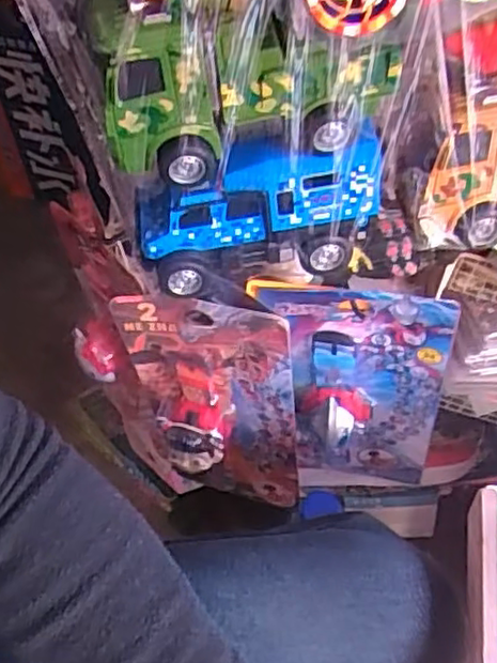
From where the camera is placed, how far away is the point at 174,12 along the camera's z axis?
306 millimetres

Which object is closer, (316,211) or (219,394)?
(316,211)

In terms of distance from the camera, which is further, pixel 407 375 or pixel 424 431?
pixel 424 431

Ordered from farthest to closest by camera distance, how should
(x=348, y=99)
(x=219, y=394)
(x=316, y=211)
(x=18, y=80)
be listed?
(x=18, y=80), (x=219, y=394), (x=316, y=211), (x=348, y=99)

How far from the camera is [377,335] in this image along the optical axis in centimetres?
52.7

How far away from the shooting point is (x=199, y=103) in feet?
1.12

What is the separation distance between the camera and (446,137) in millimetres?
381

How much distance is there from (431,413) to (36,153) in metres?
0.88

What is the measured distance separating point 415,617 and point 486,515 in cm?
7.3

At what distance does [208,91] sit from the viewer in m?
0.34

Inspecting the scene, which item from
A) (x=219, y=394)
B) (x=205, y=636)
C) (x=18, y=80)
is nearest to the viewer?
(x=205, y=636)

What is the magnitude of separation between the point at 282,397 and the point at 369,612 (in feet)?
0.65

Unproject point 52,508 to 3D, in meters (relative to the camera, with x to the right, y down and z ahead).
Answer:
(-0.086, 0.078, 0.296)

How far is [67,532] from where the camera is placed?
0.969 ft

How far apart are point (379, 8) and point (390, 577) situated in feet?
0.96

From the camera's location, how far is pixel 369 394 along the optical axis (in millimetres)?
590

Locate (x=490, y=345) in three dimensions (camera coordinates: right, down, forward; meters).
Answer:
(0.217, 0.014, 0.643)

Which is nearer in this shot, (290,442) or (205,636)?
(205,636)

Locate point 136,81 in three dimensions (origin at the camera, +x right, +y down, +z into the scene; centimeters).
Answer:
(-5.5, -12.1, 34.4)

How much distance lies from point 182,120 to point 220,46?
0.04m

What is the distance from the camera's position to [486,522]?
406 mm

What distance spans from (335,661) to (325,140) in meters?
0.28

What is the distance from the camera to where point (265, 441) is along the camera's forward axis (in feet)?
1.99
